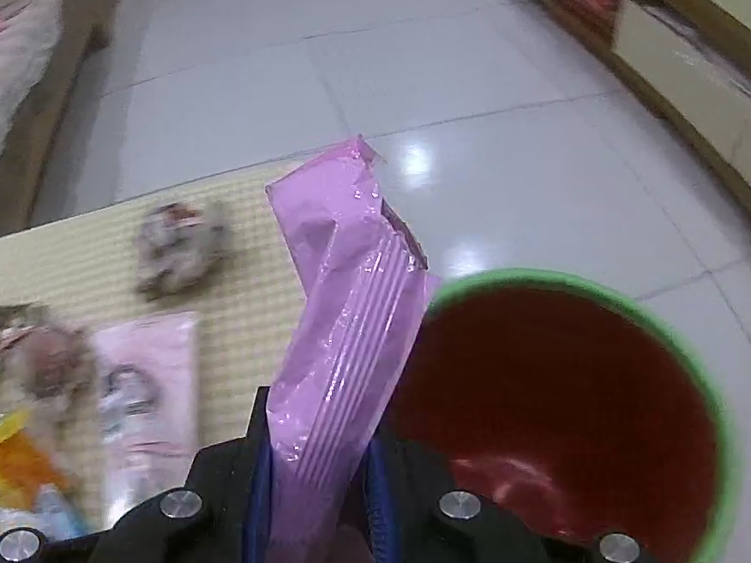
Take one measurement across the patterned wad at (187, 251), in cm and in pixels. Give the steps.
Physical span ~ 6.9 cm
Endpoints: (135, 251), (229, 251)
Apparent span = 229 - 135 = 94 px
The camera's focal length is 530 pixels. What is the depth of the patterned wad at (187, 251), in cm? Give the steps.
Depth = focal length * physical span / apparent span = 530 * 6.9 / 94 = 38.9 cm
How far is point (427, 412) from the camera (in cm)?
36.3
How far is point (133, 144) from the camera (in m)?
1.32
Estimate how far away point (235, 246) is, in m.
0.42
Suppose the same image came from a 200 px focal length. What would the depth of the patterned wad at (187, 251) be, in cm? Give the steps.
Depth = focal length * physical span / apparent span = 200 * 6.9 / 94 = 14.7 cm
